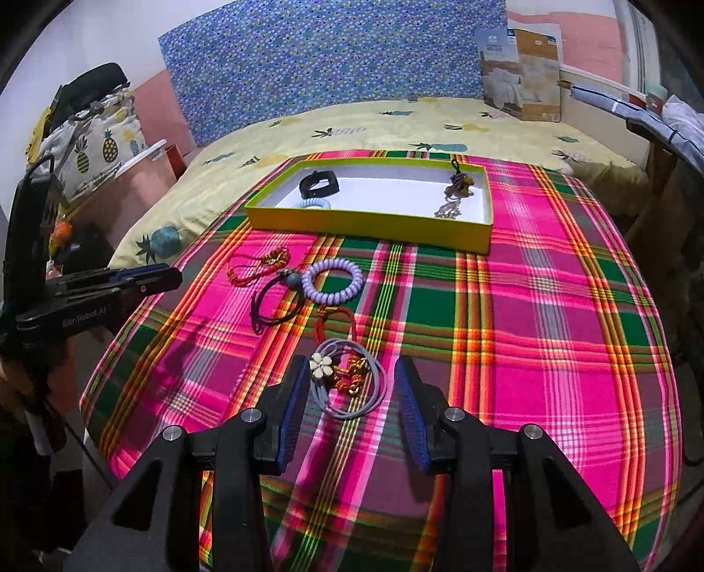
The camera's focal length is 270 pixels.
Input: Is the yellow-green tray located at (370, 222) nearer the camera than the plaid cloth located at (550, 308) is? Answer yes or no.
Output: no
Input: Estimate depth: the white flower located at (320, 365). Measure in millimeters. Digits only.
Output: 162
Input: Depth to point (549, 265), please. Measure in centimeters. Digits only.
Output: 20.6
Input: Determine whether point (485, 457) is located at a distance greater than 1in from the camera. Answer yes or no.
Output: yes
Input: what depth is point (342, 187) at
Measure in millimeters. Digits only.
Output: 359
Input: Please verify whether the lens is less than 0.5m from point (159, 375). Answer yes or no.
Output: yes
